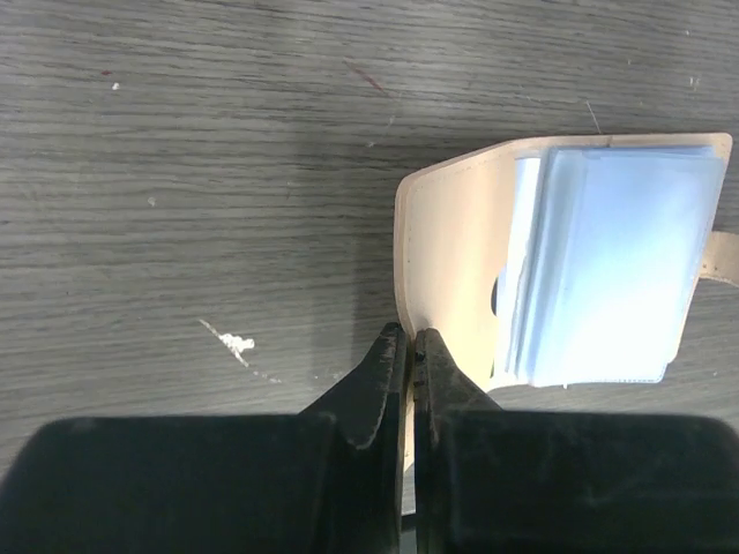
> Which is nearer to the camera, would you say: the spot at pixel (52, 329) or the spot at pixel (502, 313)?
Comparing the spot at pixel (52, 329) with the spot at pixel (502, 313), the nearer to the camera is the spot at pixel (52, 329).
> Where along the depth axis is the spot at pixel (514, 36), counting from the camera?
The spot at pixel (514, 36) lies at roughly 14.7 centimeters from the camera.
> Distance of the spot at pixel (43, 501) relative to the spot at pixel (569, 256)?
In the real scene, the spot at pixel (569, 256) and the spot at pixel (43, 501) are separated by 17.1 centimeters, point to point.
